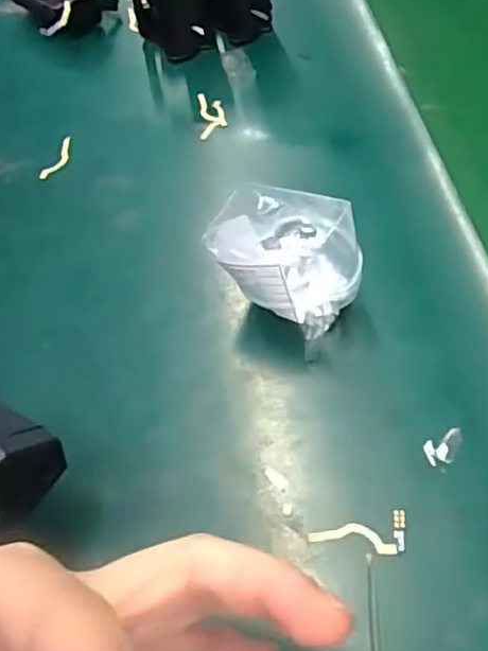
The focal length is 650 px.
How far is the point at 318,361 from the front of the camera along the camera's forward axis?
0.33 metres

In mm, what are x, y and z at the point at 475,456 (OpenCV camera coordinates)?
(107, 59, 294)

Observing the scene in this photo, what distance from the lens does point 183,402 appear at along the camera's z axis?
330mm

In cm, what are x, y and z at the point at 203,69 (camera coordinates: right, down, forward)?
(-2.7, -18.0, 45.1)

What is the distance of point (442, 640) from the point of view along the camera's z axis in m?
0.26

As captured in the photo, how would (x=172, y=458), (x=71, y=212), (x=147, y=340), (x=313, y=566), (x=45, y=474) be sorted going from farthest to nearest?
1. (x=71, y=212)
2. (x=147, y=340)
3. (x=172, y=458)
4. (x=313, y=566)
5. (x=45, y=474)

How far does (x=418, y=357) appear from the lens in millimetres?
321

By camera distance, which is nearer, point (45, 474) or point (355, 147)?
point (45, 474)

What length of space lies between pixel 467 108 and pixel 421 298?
164 millimetres

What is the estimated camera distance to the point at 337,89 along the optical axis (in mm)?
421

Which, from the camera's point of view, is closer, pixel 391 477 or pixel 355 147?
pixel 391 477

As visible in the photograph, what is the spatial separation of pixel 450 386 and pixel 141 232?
0.658 ft

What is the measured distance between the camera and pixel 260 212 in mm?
337

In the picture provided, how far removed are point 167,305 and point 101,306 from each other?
0.04m

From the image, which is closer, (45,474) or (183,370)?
(45,474)

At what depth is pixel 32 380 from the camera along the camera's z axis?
34.4cm

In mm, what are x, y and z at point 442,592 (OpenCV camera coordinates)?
(82, 108, 268)

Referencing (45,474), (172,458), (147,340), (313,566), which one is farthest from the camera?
(147,340)

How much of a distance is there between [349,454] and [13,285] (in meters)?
0.21

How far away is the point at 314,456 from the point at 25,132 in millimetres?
298

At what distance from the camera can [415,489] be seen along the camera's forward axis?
29.2 centimetres

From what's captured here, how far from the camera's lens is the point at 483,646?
0.846 feet

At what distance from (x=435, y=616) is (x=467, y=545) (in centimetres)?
3.1
